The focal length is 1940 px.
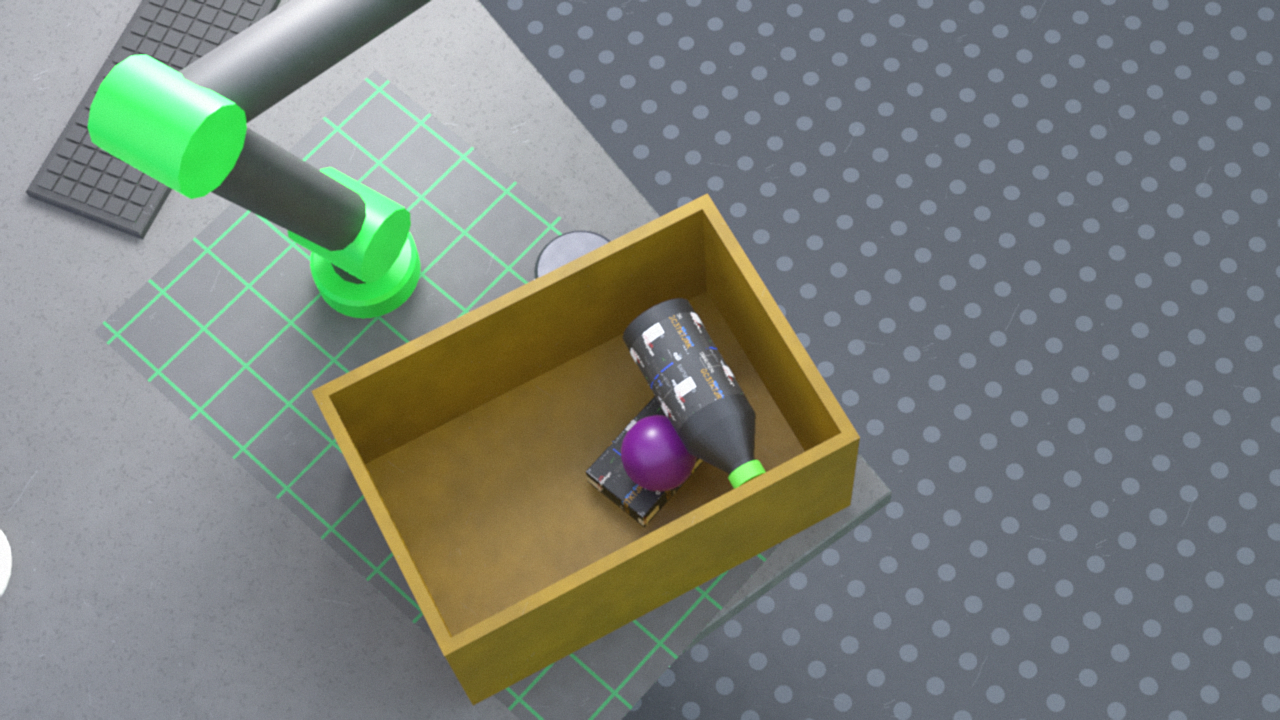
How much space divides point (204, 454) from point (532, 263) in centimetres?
35.6

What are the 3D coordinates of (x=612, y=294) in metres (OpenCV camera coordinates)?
(-0.025, -0.059, 1.741)

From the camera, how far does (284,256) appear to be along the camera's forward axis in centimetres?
188.0

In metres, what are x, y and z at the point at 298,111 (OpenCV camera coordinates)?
(-0.341, -0.248, 1.944)

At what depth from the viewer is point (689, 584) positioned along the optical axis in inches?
67.24

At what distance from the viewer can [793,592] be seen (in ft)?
8.389

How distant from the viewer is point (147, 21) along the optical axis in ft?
6.495

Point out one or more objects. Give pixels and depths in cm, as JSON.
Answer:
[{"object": "ball", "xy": [656, 455], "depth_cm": 167.5}]

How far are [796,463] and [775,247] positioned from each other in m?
1.199

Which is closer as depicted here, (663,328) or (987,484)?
(663,328)

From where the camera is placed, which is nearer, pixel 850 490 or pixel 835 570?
pixel 850 490

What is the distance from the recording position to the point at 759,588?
1.724 metres

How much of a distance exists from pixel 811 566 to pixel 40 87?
1164 mm

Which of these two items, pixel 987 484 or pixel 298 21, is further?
pixel 987 484

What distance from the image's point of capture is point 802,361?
5.322ft

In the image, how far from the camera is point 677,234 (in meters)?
1.703

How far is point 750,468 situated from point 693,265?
228 mm

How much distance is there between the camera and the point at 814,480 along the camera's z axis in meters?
1.630
